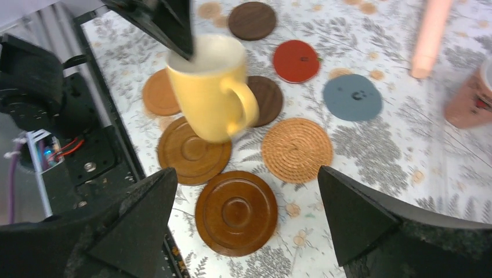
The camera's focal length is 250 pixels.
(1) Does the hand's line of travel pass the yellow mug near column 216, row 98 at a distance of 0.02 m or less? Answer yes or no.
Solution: No.
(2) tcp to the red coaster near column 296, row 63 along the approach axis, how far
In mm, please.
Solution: 281 mm.
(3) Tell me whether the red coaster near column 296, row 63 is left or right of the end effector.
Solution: Right.
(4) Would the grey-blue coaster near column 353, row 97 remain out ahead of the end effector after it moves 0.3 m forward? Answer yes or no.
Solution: No.
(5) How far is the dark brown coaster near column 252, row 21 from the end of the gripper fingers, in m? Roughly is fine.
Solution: 0.38 m.
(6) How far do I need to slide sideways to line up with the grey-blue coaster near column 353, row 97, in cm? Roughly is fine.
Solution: Right: 16 cm.
